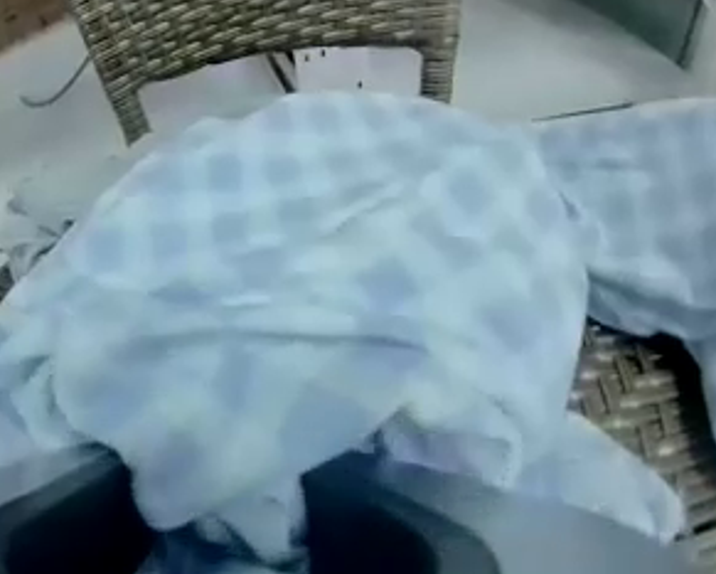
Operator: Depth estimate for the surface at [84, 188], please. Report lengths in centimeters.
Robot: 15.4 cm
Operator: is the surface at [372, 45] nearer to camera compared to the surface at [338, 109]
Robot: no
Operator: Pick the farther one: the surface at [244, 210] or the surface at [136, 43].
Robot: the surface at [136, 43]
